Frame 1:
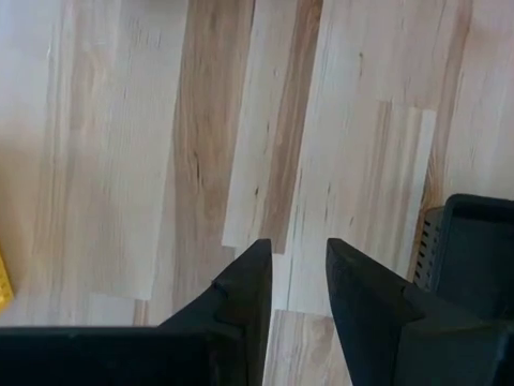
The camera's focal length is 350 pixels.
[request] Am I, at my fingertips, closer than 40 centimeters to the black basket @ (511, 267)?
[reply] yes
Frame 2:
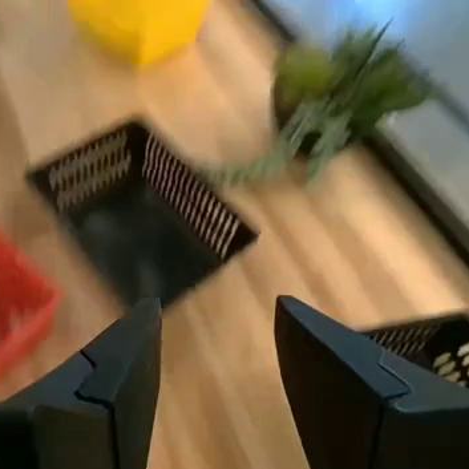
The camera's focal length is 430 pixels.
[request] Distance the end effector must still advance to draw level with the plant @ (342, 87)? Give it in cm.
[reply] 29.6 centimeters
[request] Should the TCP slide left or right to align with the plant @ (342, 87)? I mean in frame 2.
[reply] right
